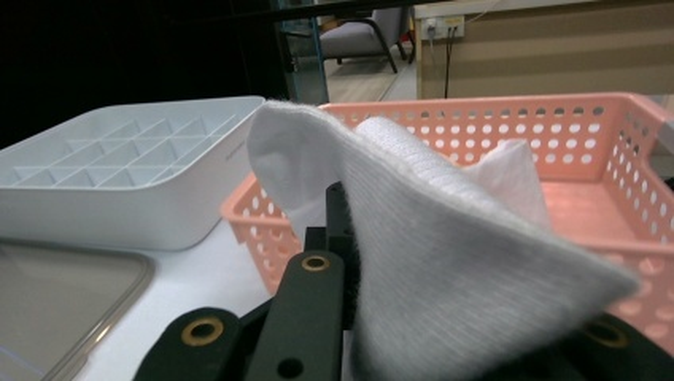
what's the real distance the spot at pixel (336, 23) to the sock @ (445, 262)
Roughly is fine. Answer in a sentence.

I get 153 inches.

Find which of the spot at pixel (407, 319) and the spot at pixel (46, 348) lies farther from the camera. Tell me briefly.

The spot at pixel (46, 348).

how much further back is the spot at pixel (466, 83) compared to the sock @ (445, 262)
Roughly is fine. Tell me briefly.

Looks like 56 inches.

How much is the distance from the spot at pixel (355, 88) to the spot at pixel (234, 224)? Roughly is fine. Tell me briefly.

approx 116 inches

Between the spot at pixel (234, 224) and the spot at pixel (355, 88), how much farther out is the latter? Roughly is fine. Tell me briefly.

About 109 inches.

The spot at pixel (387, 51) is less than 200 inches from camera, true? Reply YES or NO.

YES

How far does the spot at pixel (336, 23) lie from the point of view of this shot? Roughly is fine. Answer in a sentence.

The depth is 139 inches.

